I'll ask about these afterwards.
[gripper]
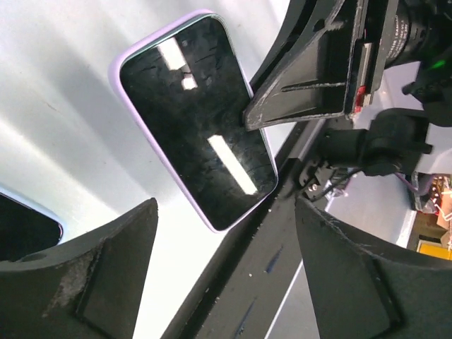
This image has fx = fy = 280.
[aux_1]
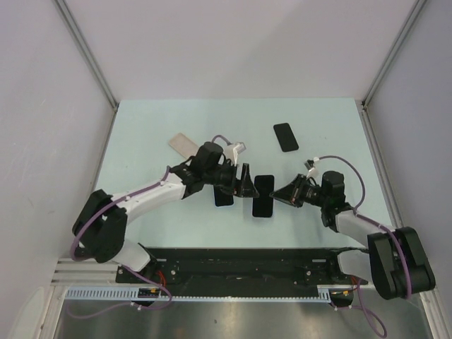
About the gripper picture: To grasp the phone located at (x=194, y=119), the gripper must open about 7.7 centimetres.
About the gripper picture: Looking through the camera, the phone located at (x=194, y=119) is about 17.6 centimetres away.
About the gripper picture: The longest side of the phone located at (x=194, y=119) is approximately 14.2 centimetres.
